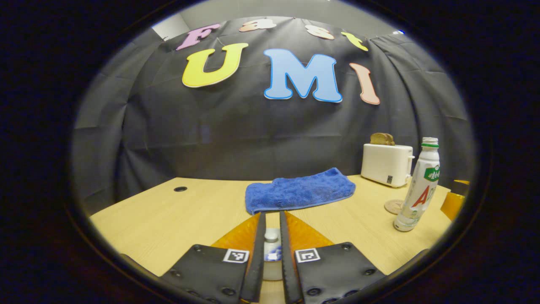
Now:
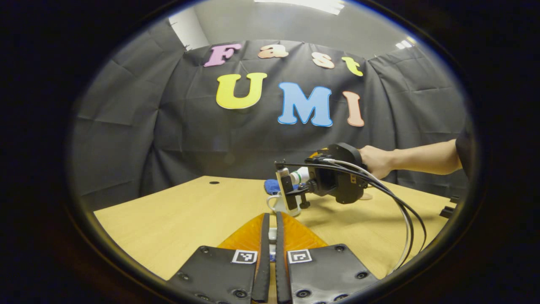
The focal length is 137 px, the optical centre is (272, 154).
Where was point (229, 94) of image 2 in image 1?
[198, 70]
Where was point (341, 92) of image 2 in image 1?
[347, 63]
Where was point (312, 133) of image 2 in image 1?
[316, 111]
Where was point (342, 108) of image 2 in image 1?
[352, 81]
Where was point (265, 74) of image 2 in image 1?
[245, 44]
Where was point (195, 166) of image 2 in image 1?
[165, 166]
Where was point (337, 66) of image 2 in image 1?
[337, 38]
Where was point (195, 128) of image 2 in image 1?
[160, 118]
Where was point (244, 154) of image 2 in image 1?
[219, 147]
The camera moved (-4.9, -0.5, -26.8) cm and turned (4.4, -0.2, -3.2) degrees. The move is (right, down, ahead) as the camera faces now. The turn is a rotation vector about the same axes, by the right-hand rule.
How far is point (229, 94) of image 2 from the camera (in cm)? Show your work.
Match in image 1: (198, 70)
Lens distortion: too large to triangulate
Estimated depth ≈ 77.6 cm
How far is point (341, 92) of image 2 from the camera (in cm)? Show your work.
Match in image 1: (347, 63)
Lens distortion: too large to triangulate
Estimated depth ≈ 80.9 cm
